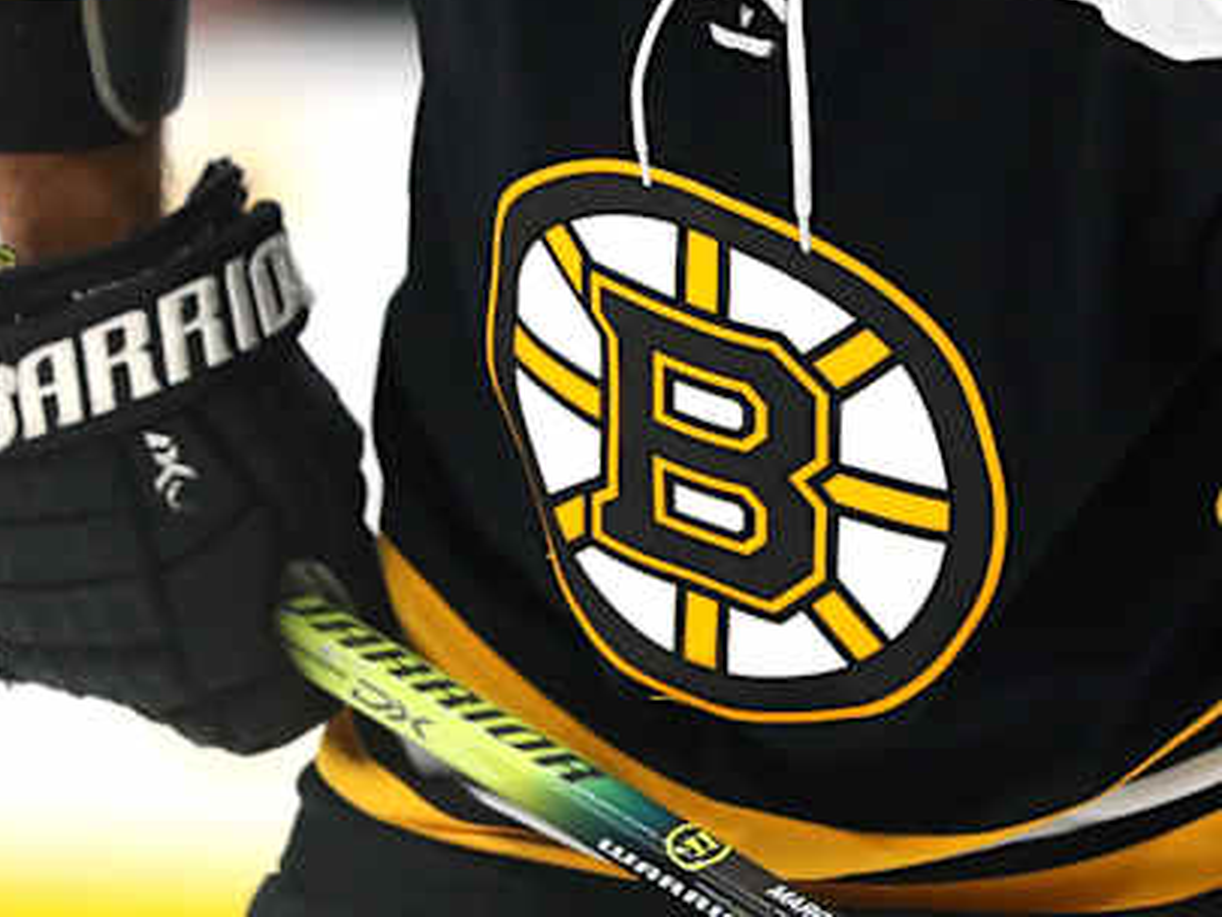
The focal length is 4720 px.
depth reading for the glove cuff at pixel 104,330 ... 2.20 metres
the black hockey glove at pixel 143,466 distance from lens ... 2.21 metres
true distance the black hockey glove at pixel 143,466 to the glove cuff at pixel 104,330 ... 0.07 metres
